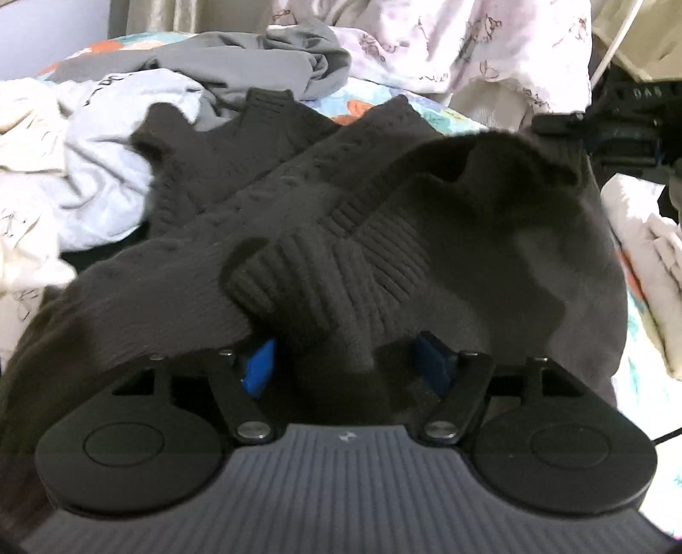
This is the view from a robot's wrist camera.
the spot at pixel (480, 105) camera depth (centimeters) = 71
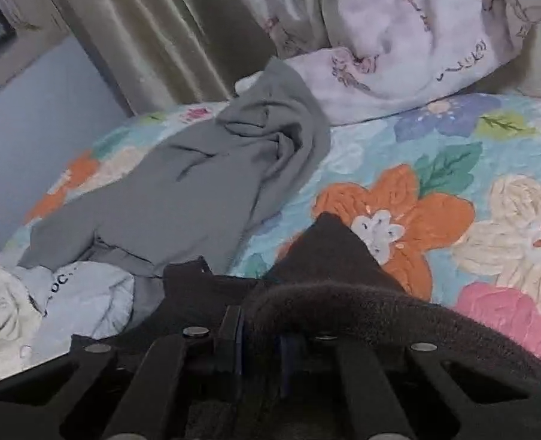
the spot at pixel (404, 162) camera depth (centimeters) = 46
